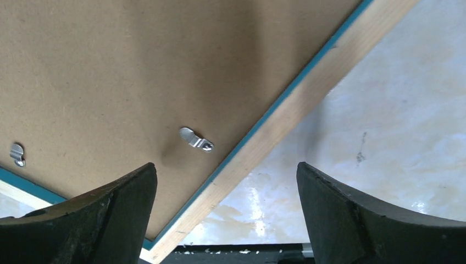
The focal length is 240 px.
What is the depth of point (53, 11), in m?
0.12
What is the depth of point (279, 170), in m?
0.16
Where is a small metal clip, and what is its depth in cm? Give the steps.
Position in the image: (198, 142)
Edge pixels: (179, 130), (211, 150)
Apparent size = √((211 − 179)² + (150 − 130)²) = 38 px
Physical size ≈ 2.4 cm
Distance = focal length × physical size ÷ apparent size = 240 × 2.4 ÷ 38 = 15.2 cm
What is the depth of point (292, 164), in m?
0.16
